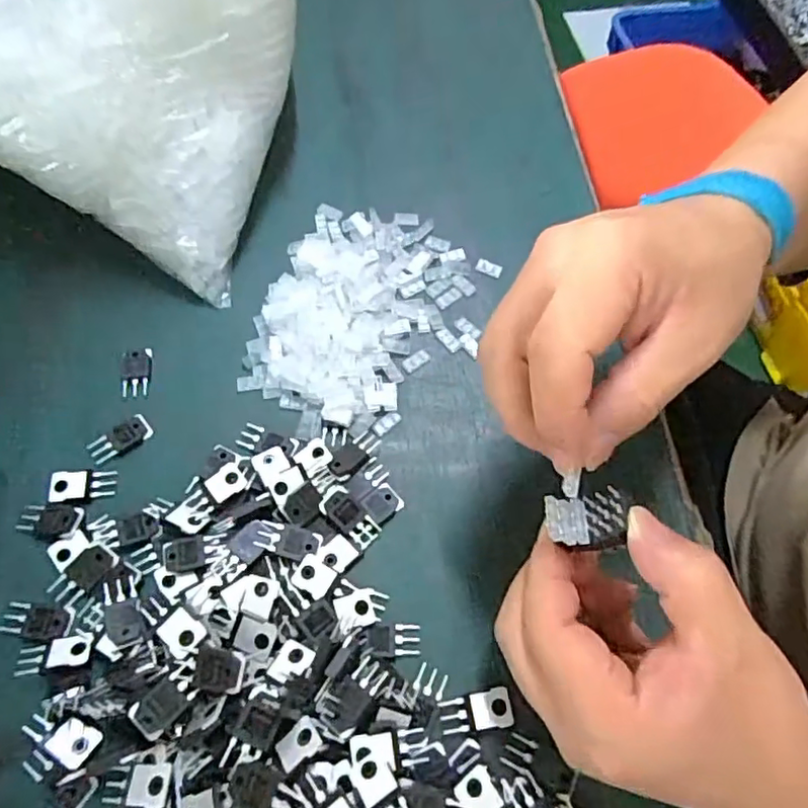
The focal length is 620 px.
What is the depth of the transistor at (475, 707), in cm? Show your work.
Edges: (440, 722), (511, 704)
Actual size ≈ 3.2 cm
Apparent size = sqrt((511 - 440)^2 + (722 - 704)^2) = 73 px
Depth = focal length * actual size / apparent size = 620 * 3.2 / 73 = 27.2 cm
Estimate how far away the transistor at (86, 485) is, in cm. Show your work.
Edges: (47, 488), (116, 486)
Actual size ≈ 3.5 cm
Apparent size = sqrt((116 - 47)^2 + (488 - 486)^2) = 69 px
Depth = focal length * actual size / apparent size = 620 * 3.5 / 69 = 31.4 cm
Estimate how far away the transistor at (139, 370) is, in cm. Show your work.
Edges: (136, 349), (136, 397)
Actual size ≈ 2.7 cm
Apparent size = 397 - 349 = 48 px
Depth = focal length * actual size / apparent size = 620 * 2.7 / 48 = 34.9 cm
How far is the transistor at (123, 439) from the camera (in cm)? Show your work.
Edges: (90, 457), (148, 423)
Actual size ≈ 3.6 cm
Apparent size = sqrt((148 - 90)^2 + (457 - 423)^2) = 67 px
Depth = focal length * actual size / apparent size = 620 * 3.6 / 67 = 33.3 cm
